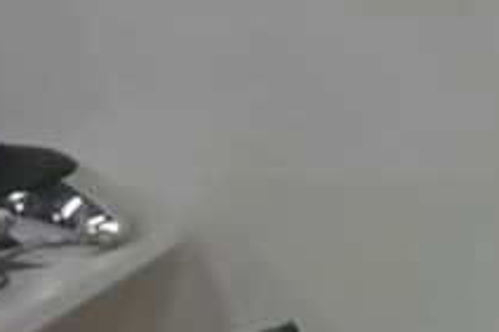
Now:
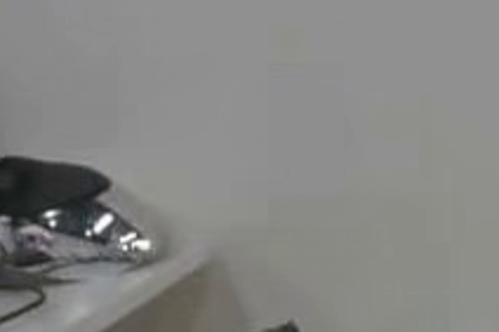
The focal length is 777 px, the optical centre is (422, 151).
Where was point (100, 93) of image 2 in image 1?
[65, 73]
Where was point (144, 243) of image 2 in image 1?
[113, 226]
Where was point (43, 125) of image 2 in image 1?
[7, 108]
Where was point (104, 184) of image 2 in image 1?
[71, 167]
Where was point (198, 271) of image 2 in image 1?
[170, 253]
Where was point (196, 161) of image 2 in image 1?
[165, 142]
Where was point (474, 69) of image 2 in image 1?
[446, 44]
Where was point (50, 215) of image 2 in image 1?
[16, 198]
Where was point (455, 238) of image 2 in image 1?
[430, 216]
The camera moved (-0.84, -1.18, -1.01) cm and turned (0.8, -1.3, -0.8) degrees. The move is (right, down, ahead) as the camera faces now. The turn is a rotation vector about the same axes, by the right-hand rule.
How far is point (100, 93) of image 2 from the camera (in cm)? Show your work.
Match in image 1: (65, 73)
Lens distortion: small
With the camera's turn undone = (65, 73) rotated by (-0.8, 1.3, 0.8) degrees = (88, 80)
Parallax in y = 80 - 93 = -13 px
Pixels from centre = 80 - 151 = -71 px
Depth = (focal length × move down - pixels from centre × move ahead) / parallax = (777 × (-1.18) - (-71) × (-1.01)) / (-13) = (-916.86 - 71.71) / (-13) = -988.57 / (-13) = 76.0 cm
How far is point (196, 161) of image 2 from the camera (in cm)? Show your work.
Match in image 1: (165, 142)
Lens distortion: small
With the camera's turn undone = (165, 142) rotated by (-0.8, 1.3, 0.8) degrees = (185, 149)
Parallax in y = 149 - 161 = -12 px
Pixels from centre = 149 - 151 = -2 px
Depth = (focal length × move down - pixels from centre × move ahead) / parallax = (777 × (-1.18) - (-2) × (-1.01)) / (-12) = (-916.86 - 2.02) / (-12) = -918.88 / (-12) = 76.6 cm
